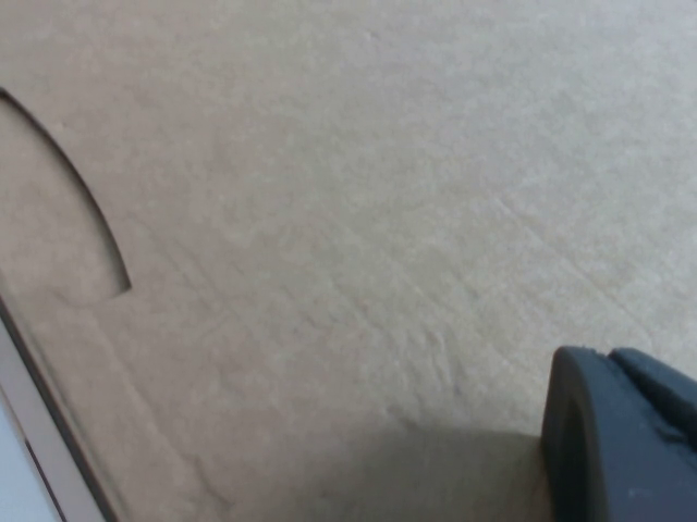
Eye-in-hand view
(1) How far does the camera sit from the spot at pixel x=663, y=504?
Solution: 7.3 cm
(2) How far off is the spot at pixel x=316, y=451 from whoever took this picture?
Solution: 11.9 cm
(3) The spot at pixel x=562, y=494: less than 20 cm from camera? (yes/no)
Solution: yes
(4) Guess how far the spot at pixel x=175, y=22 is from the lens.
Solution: 19.3 cm
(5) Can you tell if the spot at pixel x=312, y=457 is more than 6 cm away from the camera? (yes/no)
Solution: yes
